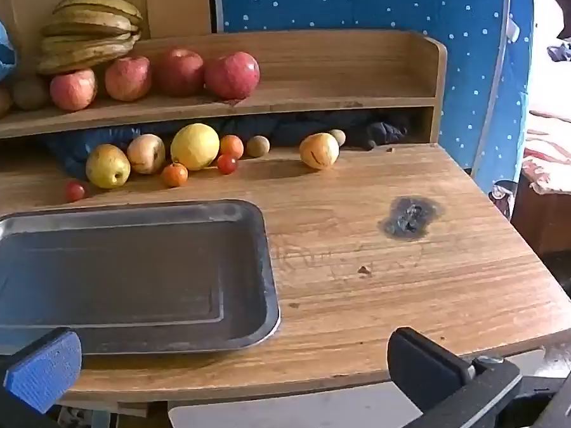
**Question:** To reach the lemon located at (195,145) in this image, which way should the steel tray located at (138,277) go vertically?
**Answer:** up

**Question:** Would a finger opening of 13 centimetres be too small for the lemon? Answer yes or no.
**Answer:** No

